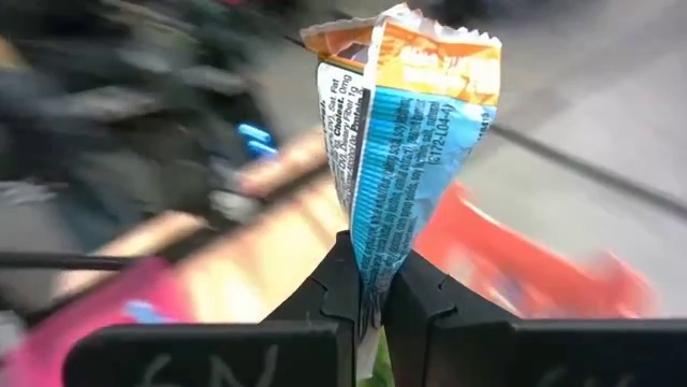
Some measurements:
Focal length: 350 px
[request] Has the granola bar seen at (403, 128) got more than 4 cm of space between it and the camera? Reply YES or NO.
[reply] YES.
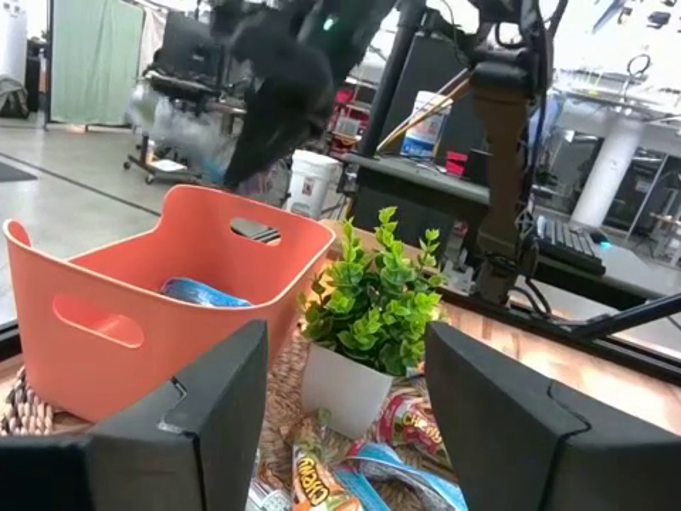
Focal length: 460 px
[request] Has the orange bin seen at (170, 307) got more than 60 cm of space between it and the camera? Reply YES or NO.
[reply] NO.
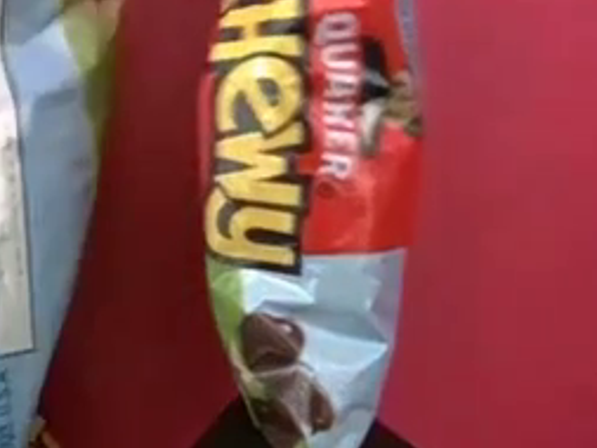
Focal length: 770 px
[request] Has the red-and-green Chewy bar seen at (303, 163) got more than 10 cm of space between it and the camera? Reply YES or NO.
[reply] NO.
